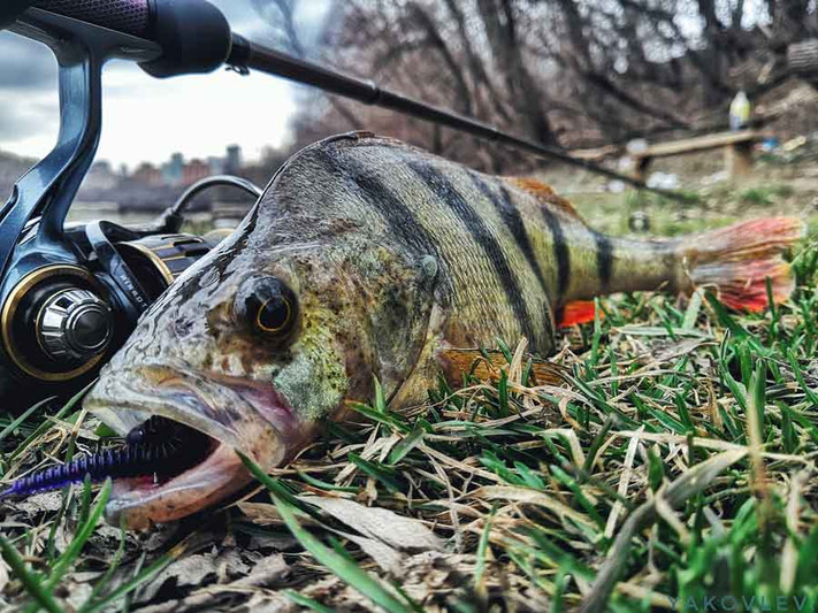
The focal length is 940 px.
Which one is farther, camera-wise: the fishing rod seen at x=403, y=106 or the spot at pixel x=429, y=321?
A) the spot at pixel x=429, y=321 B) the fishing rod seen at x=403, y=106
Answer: B
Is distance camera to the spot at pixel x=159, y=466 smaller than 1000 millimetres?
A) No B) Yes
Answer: B
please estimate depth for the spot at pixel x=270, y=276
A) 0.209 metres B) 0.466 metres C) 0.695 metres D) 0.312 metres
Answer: B
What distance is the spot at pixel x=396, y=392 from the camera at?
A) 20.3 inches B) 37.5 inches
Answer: A
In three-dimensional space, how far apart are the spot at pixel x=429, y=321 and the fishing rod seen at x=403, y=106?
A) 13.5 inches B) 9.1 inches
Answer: A
